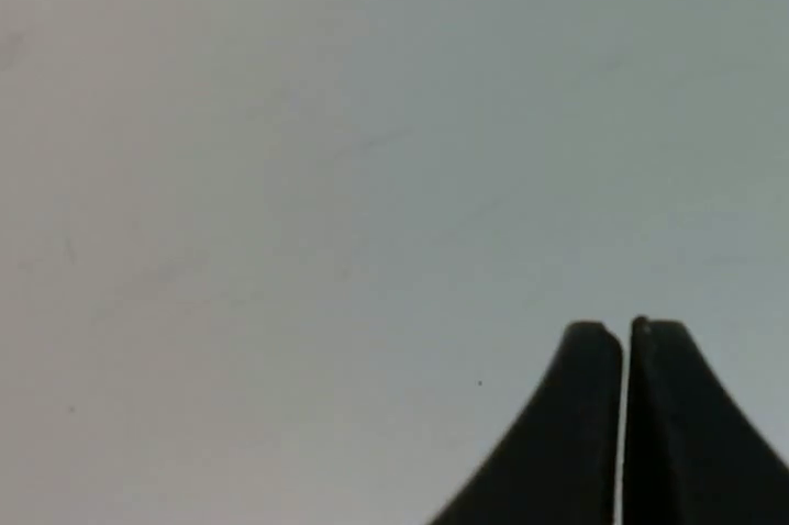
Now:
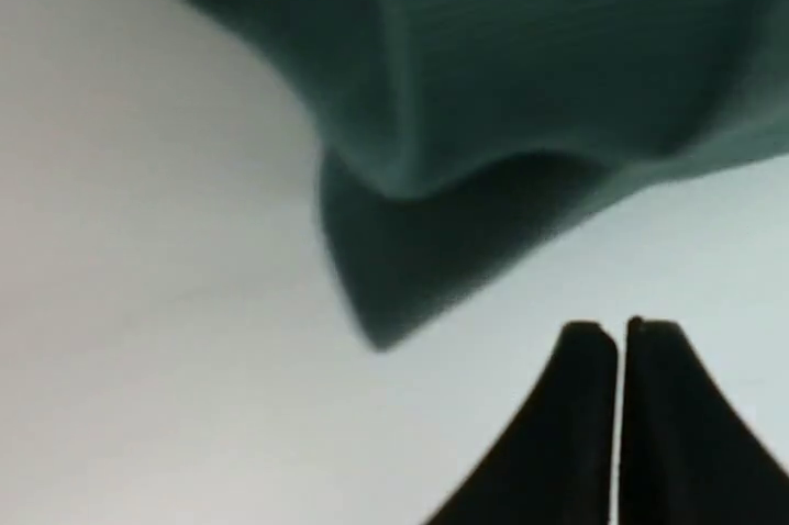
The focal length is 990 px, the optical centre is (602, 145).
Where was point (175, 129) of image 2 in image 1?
out of view
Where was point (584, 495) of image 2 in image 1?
on the gripper
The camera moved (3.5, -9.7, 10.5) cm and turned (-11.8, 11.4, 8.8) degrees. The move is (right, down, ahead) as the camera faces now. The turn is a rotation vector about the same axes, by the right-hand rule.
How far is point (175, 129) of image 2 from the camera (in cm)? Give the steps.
Same point in image 1: out of view, so can't triangulate
Estimated depth ≈ 14.2 cm
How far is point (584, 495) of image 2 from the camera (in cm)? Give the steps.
Same point in image 1: it moves with the camera, so can't triangulate
Estimated depth ≈ 7.8 cm
